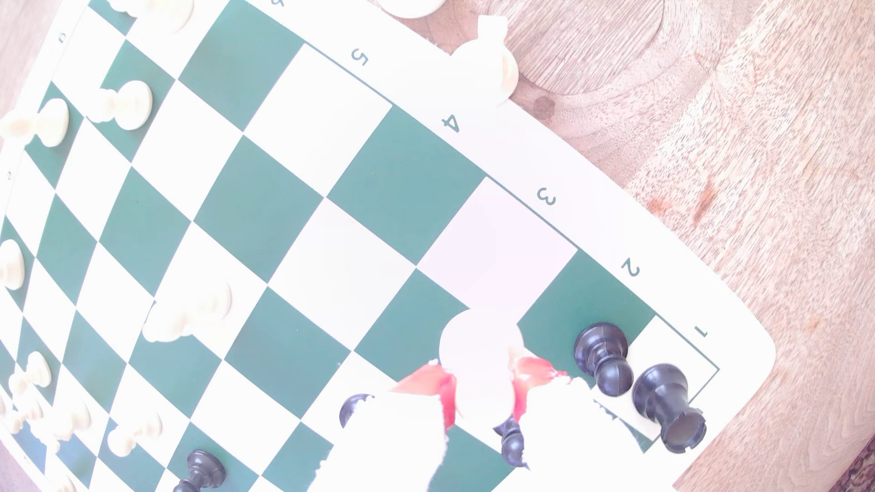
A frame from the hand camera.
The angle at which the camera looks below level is 78 degrees.
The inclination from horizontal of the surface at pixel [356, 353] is 0 degrees.
